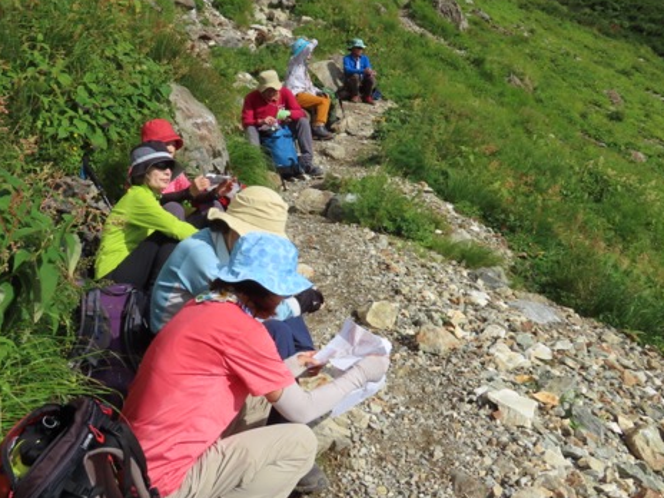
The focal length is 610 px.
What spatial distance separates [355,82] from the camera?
11208 millimetres

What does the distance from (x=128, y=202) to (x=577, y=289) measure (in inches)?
190

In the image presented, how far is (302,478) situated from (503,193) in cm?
604

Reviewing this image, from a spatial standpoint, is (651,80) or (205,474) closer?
(205,474)

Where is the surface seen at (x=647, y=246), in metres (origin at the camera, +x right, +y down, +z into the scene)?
(4.74, -0.08, 9.52)

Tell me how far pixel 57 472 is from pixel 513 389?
3355 millimetres

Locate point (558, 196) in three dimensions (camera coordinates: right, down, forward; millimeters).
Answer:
(3431, -828, 9413)

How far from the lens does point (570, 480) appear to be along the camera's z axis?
3.90 meters

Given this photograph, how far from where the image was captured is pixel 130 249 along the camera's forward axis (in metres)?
4.40

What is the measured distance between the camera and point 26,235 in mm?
2950

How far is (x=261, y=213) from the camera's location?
3.96 meters

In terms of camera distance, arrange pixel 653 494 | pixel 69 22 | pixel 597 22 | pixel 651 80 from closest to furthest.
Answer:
pixel 653 494
pixel 69 22
pixel 651 80
pixel 597 22

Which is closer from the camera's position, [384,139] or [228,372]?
[228,372]

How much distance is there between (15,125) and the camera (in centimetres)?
488

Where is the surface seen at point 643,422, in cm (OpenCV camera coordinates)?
(228, 126, 481)

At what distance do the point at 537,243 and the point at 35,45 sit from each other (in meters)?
6.25

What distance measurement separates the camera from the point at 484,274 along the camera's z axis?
6.66 m

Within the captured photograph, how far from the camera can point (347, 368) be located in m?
3.64

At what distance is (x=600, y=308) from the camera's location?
259 inches

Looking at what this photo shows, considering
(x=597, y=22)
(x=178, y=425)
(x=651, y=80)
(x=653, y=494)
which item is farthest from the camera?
(x=597, y=22)

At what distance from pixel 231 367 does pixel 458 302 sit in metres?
3.40

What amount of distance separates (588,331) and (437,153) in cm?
415

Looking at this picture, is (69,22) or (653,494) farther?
(69,22)
